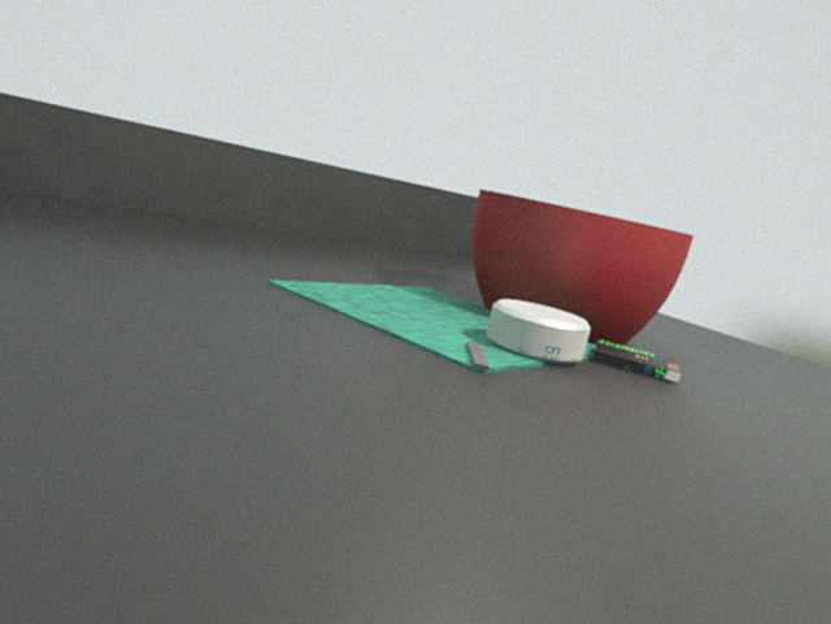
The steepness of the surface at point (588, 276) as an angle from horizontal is 77°.
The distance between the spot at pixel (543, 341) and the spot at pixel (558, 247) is 14.1 centimetres.
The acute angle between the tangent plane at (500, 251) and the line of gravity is 12°.
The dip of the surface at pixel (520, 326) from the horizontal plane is 90°.
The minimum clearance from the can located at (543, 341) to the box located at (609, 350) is 1.7 centimetres.
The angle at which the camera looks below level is 10°.
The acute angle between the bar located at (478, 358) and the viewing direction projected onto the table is 3°.
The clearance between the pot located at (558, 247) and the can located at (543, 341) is 4.9 centimetres.
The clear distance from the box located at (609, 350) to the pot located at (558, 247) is 2.6 centimetres.
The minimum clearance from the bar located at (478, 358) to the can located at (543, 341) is 2.1 centimetres.
